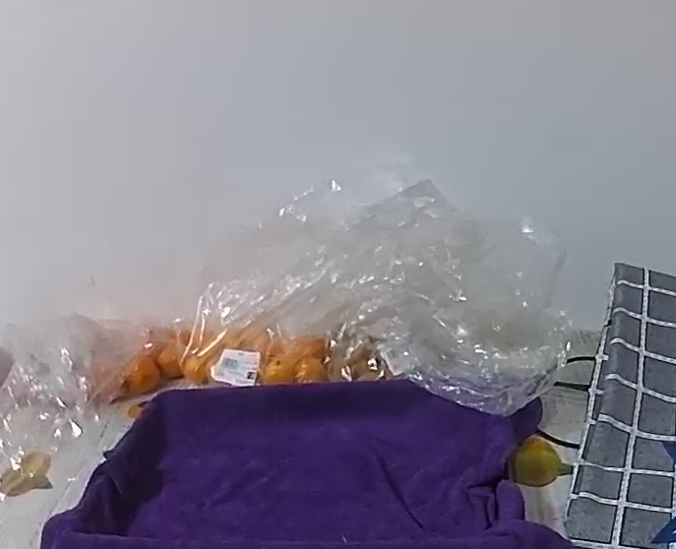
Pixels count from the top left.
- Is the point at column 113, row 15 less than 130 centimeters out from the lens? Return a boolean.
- true
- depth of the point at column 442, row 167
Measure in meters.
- approximately 0.662 meters
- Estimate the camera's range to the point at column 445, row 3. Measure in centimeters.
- approximately 60.5 centimeters
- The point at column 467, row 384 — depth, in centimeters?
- approximately 50.5 centimeters
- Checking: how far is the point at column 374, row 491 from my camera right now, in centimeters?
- approximately 44.3 centimeters
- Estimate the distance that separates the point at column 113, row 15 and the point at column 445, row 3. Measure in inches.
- approximately 15.1 inches
